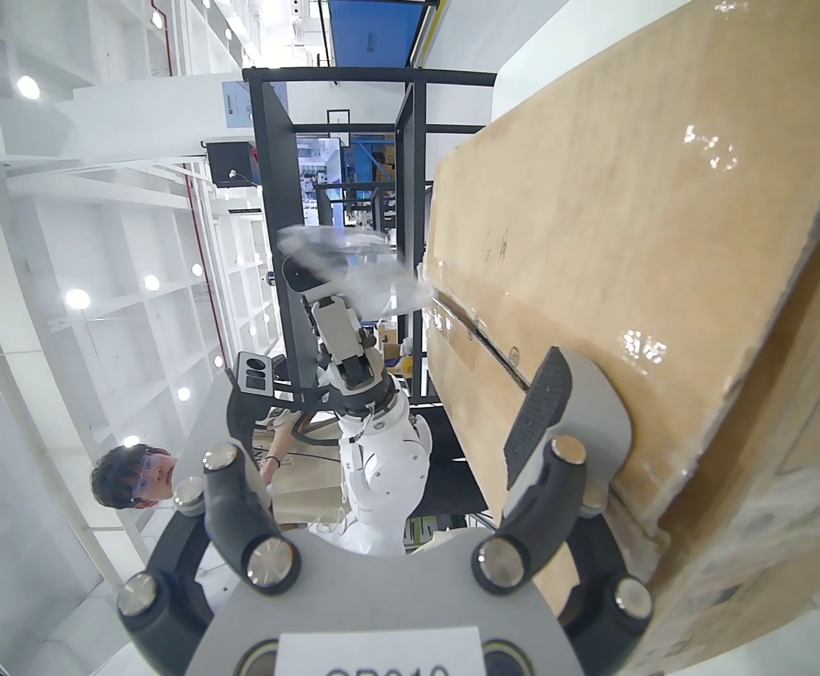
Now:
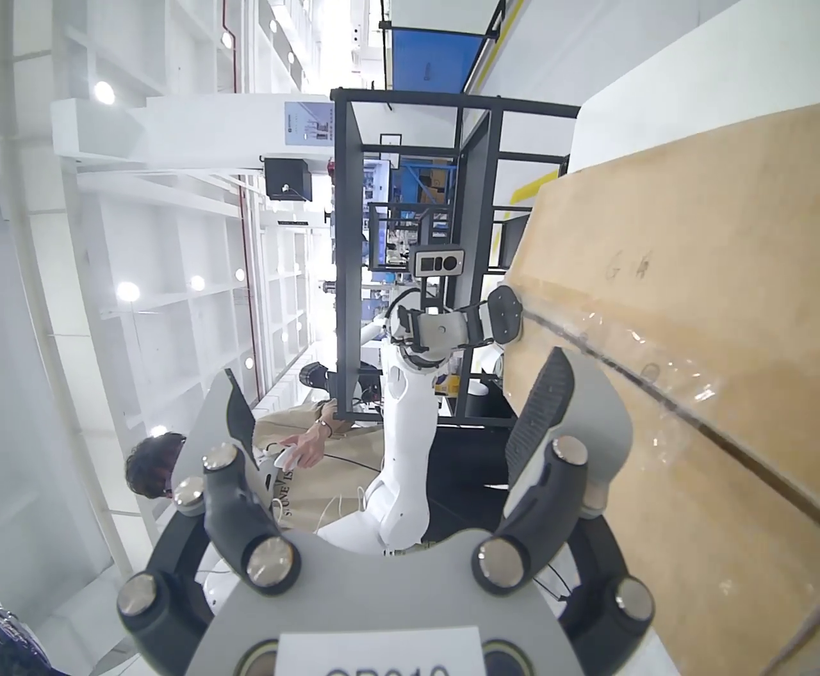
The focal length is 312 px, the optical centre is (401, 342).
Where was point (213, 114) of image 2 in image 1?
[147, 100]
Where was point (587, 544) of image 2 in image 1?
on the gripper
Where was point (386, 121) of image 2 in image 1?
[332, 97]
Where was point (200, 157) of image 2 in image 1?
[138, 148]
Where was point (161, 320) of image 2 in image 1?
[116, 326]
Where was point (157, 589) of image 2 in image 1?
on the gripper
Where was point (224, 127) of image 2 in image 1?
[160, 114]
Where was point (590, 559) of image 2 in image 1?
on the gripper
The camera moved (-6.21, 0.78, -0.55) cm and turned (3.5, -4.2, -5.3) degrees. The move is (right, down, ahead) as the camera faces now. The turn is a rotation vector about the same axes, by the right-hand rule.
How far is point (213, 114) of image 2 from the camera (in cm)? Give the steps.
Same point in image 1: (147, 100)
Lens distortion: too large to triangulate
Estimated depth ≈ 311.0 cm
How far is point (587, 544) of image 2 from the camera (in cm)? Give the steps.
Same point in image 1: it moves with the camera, so can't triangulate
Estimated depth ≈ 7.4 cm
